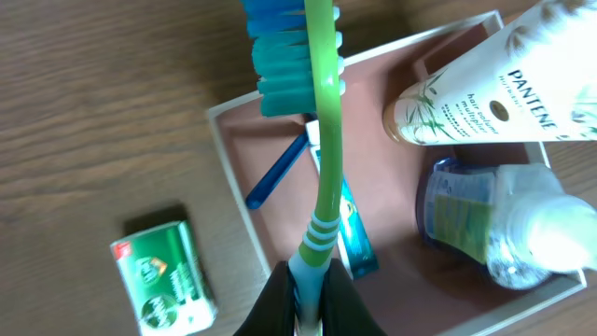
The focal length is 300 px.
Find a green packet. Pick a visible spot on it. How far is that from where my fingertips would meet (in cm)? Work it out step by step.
Where the fingertips would meet: at (298, 275), depth ~ 9.5 cm
Green packet: at (154, 253), depth ~ 22.9 cm
Ahead = object depth - fingertip depth = 22.9 - 9.5 = 13.4 cm
Right of the fingertips ~ -11.1 cm
Down from the fingertips ~ 3.1 cm
Straight-line distance = sqrt(ahead**2 + right**2 + down**2) = sqrt(13.4**2 + (-11.1)**2 + 3.1**2) = 17.7 cm
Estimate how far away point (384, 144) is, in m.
0.276
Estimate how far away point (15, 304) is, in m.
0.245
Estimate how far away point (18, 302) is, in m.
0.245
